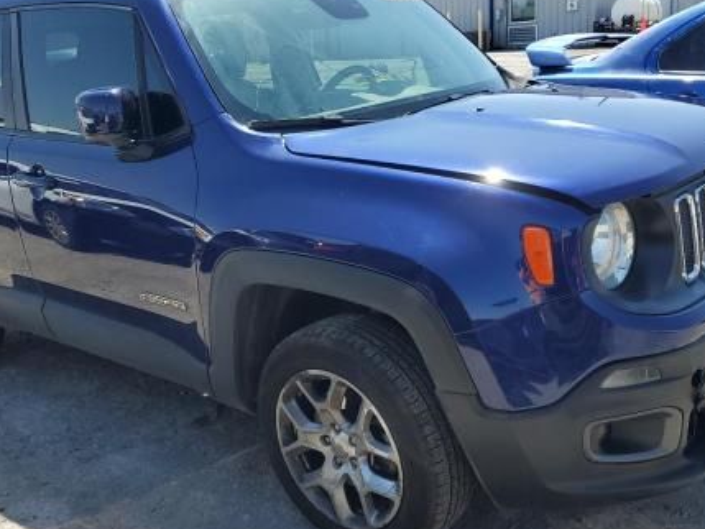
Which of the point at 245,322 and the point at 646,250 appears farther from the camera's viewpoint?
the point at 245,322

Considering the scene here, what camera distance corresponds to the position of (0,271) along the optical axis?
397cm

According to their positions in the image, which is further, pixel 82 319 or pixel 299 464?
pixel 82 319

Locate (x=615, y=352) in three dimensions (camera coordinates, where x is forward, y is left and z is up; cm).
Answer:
(225, -67, -23)

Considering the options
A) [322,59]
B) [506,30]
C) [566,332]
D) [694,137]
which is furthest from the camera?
[506,30]

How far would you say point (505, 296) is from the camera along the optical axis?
89.4 inches

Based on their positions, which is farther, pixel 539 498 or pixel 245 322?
pixel 245 322

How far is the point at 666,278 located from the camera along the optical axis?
7.83 ft

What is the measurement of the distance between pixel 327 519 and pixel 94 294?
4.29 ft

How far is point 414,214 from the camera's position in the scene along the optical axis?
239 centimetres

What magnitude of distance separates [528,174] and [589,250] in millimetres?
259

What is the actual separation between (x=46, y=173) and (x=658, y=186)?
2335 mm

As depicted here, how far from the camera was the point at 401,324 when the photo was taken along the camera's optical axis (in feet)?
8.11

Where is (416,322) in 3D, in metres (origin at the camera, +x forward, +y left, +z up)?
(2.40, -0.18, -0.16)

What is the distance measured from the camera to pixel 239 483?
11.1ft

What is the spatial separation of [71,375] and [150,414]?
2.51 feet

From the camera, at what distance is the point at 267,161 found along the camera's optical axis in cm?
276

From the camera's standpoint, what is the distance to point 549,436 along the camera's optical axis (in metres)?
2.32

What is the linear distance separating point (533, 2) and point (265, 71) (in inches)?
1314

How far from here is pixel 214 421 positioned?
3909mm

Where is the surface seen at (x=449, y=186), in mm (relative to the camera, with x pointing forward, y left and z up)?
(2367, -261, 210)

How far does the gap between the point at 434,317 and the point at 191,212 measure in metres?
1.00

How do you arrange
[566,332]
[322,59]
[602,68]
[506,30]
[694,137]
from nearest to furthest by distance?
[566,332], [694,137], [322,59], [602,68], [506,30]
